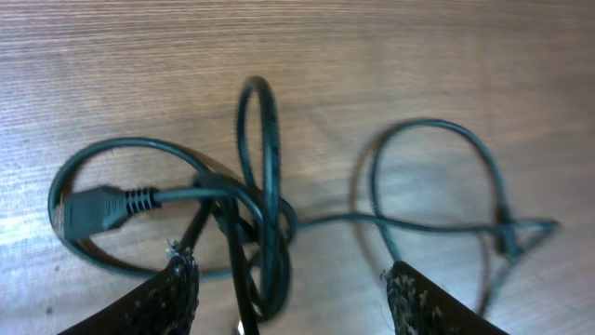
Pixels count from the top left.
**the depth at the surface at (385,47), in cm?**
23.7

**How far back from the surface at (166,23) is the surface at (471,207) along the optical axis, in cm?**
5.6

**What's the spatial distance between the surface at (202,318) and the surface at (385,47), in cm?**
23.3

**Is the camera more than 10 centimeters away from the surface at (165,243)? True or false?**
True.

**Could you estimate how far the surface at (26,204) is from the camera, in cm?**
16.4

